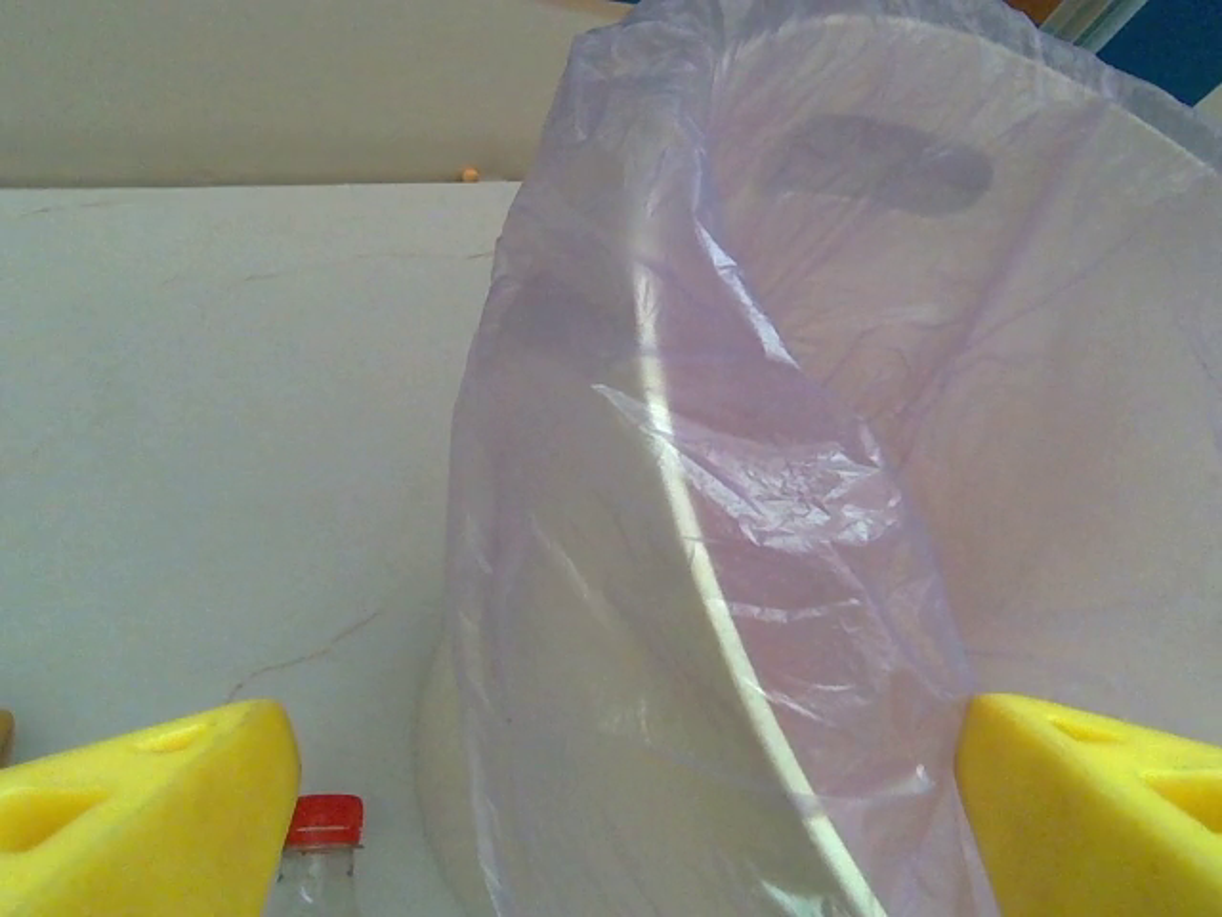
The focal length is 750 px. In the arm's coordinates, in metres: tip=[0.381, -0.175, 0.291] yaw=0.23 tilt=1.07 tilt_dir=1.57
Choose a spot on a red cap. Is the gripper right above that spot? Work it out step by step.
Red cap: at (329, 820)
Where the gripper would land: (371, 879)
Gap right in the image ≈ -0.023 m
Gap up in the image ≈ 0.017 m
Image right, in the arm's axes = (cos(yaw), sin(yaw)) = (cos(0.23), sin(0.23)) = (0.974, 0.228)
Image up, in the arm's axes = (-sin(yaw), cos(yaw)) = (-0.228, 0.974)
Move = gap right * image right + gap up * image up = -0.023 * (0.974, 0.228) + 0.017 * (-0.228, 0.974) = (-0.026, 0.011) m
Target = tip + move = (0.381, -0.175) + (-0.026, 0.011) = (0.355, -0.164) m
Distance to move = sqrt((-0.026)^2 + 0.011^2) = 0.028 m
Lined up (within 0.02 m)? 0.028 >= 0.02, so no
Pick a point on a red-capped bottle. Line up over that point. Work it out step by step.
Red-capped bottle: at (316, 887)
Where the gripper would land: (371, 879)
Gap right in the image ≈ -0.023 m
Gap up in the image ≈ -0.005 m
Image right, in the arm's axes = (cos(yaw), sin(yaw)) = (cos(0.23), sin(0.23)) = (0.974, 0.228)
Image up, in the arm's axes = (-sin(yaw), cos(yaw)) = (-0.228, 0.974)
Move = gap right * image right + gap up * image up = -0.023 * (0.974, 0.228) + (-0.005) * (-0.228, 0.974) = (-0.021, -0.010) m
Target = tip + move = (0.381, -0.175) + (-0.021, -0.010) = (0.360, -0.185) m
Distance to move = sqrt((-0.021)^2 + (-0.010)^2) = 0.023 m
Lined up already (within 0.02 m)? 0.023 >= 0.02, so no
